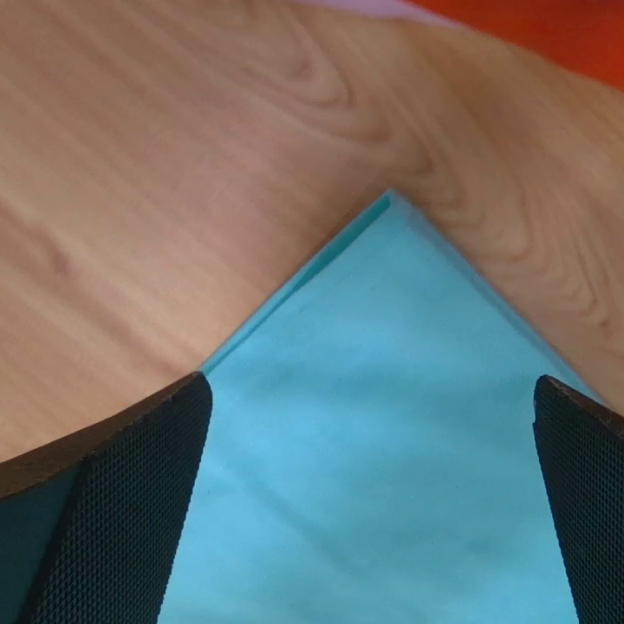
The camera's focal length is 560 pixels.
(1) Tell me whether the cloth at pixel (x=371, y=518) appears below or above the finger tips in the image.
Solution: below
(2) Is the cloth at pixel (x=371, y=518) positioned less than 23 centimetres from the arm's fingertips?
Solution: yep
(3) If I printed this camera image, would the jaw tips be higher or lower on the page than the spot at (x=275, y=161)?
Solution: lower
